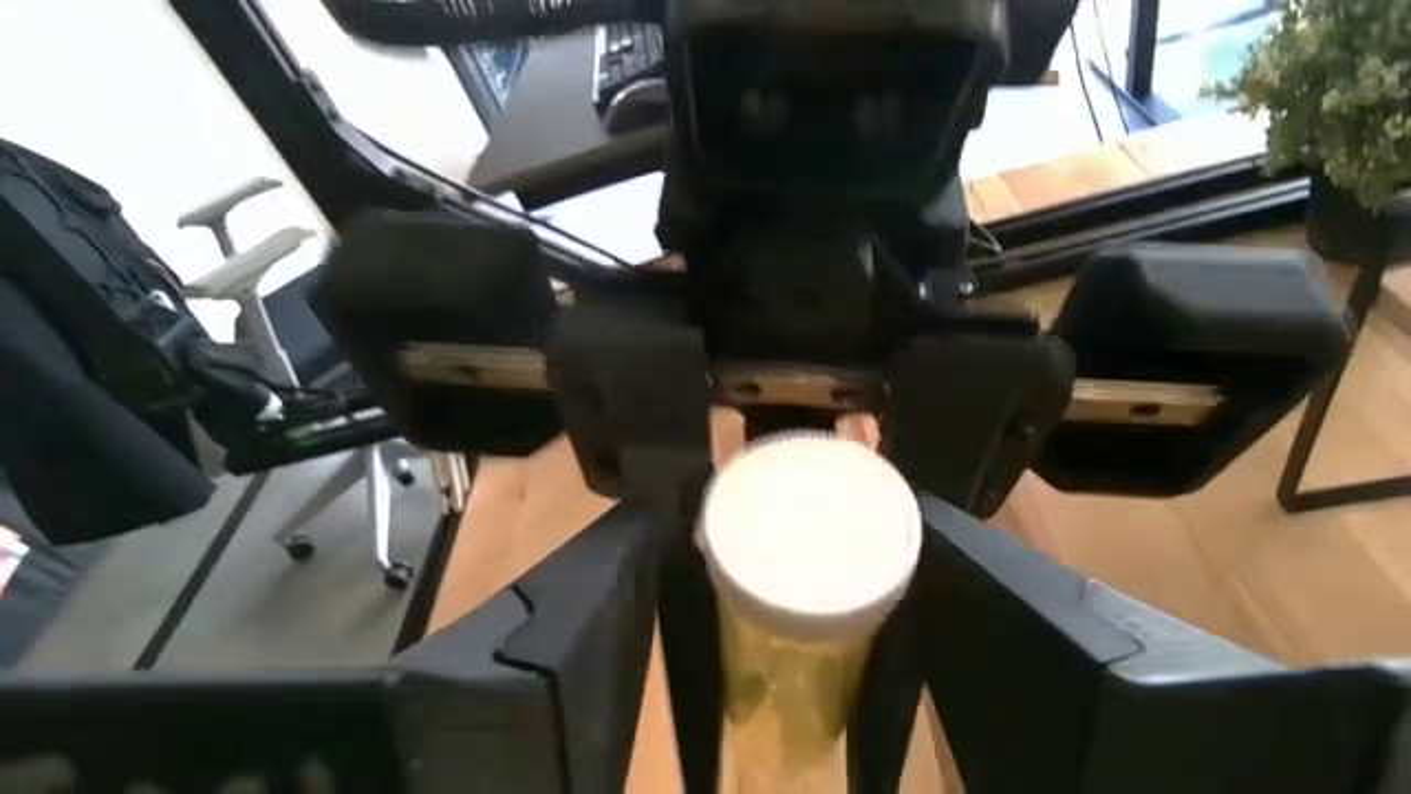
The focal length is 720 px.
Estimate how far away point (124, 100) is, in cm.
209.2
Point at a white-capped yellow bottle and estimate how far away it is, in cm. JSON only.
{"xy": [810, 510], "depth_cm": 8.7}
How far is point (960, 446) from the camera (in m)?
0.133
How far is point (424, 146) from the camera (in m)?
3.155
